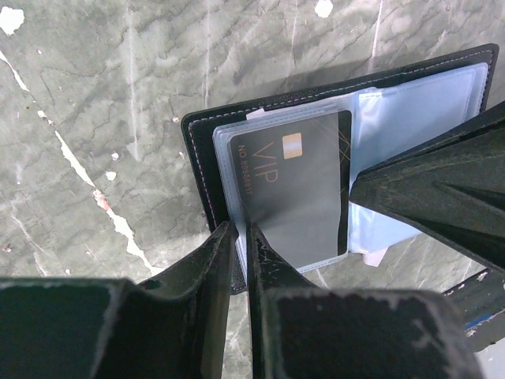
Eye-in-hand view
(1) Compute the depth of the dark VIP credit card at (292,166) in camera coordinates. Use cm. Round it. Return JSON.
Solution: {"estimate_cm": 14}
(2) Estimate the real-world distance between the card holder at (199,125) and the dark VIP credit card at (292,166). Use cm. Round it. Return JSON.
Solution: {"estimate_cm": 5}
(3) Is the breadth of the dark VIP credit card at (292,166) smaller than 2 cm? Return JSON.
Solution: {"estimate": false}
